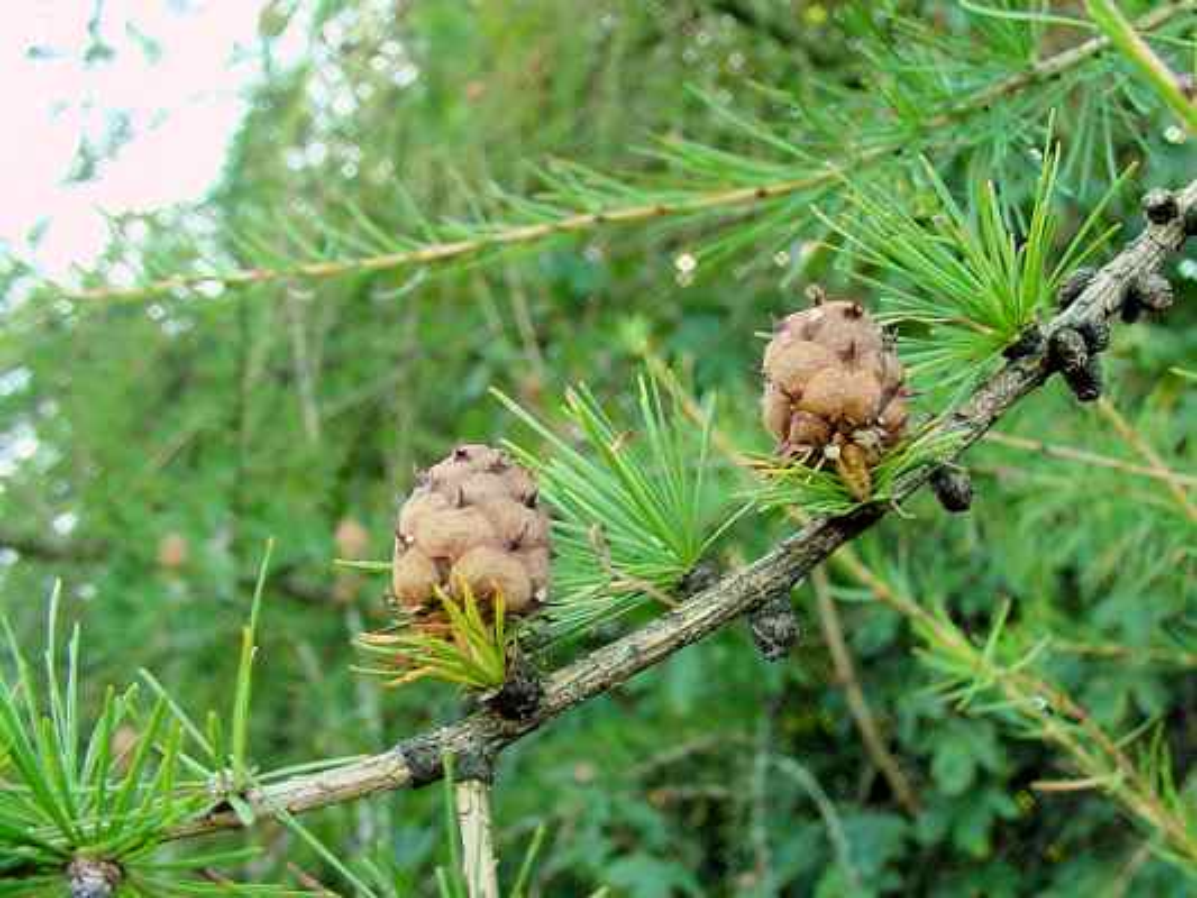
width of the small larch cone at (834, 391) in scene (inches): 0.8
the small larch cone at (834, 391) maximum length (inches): 1.1
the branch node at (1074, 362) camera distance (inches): 11.9
